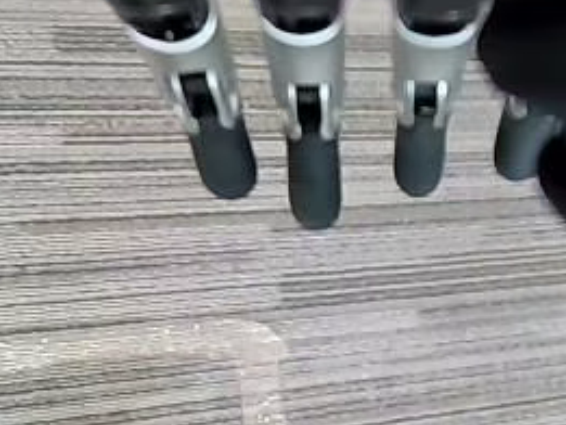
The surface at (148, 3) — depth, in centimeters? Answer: Approx. 11.2 centimeters.
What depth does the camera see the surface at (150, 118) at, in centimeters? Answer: Approx. 63.9 centimeters.
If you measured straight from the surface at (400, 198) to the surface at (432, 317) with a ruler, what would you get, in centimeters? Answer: Approx. 12.2 centimeters.
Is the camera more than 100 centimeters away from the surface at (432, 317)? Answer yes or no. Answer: No.
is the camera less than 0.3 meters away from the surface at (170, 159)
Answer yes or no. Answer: No.
